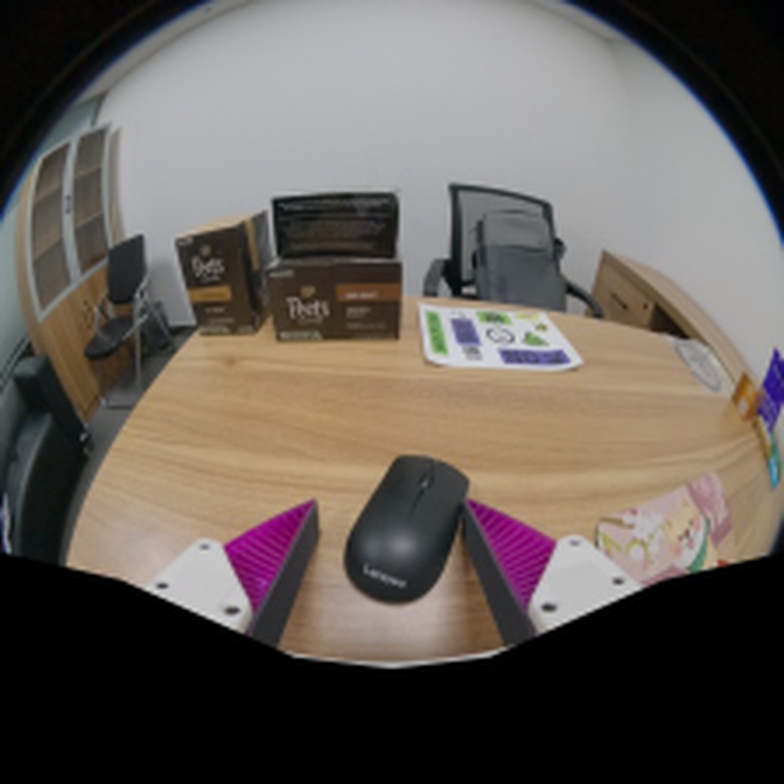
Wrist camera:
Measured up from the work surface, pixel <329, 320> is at 0.027m.
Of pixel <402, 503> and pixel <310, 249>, pixel <402, 503> is lower.
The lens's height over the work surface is 0.197m.
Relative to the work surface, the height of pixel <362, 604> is 0.000m.
